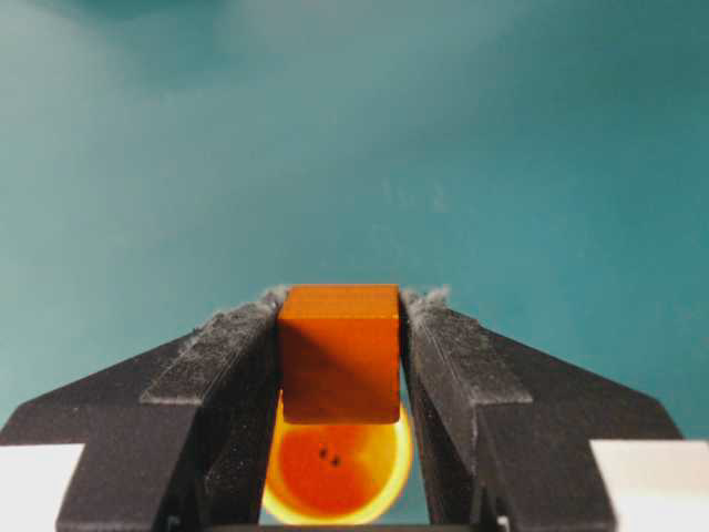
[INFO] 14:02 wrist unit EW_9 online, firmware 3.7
Q: Please report the distance between the lens and the cup at (336, 459).
A: The depth is 29.1 cm.
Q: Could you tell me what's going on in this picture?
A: A dark gripper holds an orange block between its two fingers, with a round yellow-rimmed container behind it on a teal surface.
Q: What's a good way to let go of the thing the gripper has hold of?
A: Lower it first, then open gently.
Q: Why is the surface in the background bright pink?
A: The surface isn't pink; it's a teal, blue-green colour.
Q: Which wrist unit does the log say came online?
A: The log says wrist unit EW_9 came online.
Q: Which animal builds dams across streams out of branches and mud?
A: The beaver
